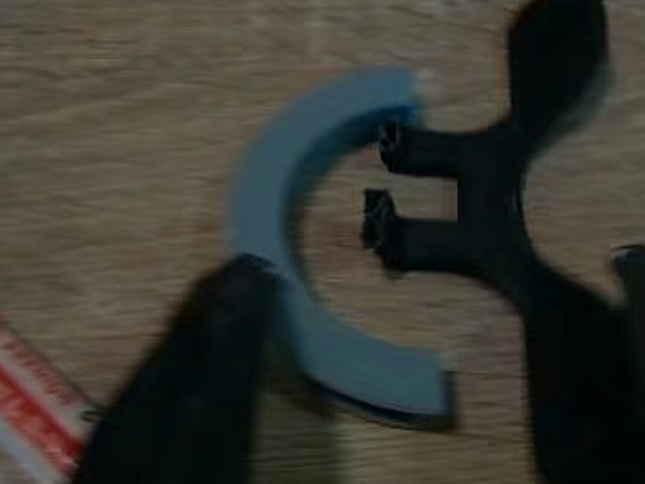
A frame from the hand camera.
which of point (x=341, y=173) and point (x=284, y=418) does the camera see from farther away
point (x=341, y=173)

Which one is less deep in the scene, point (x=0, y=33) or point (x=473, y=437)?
point (x=473, y=437)

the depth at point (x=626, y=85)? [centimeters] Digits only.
16.2

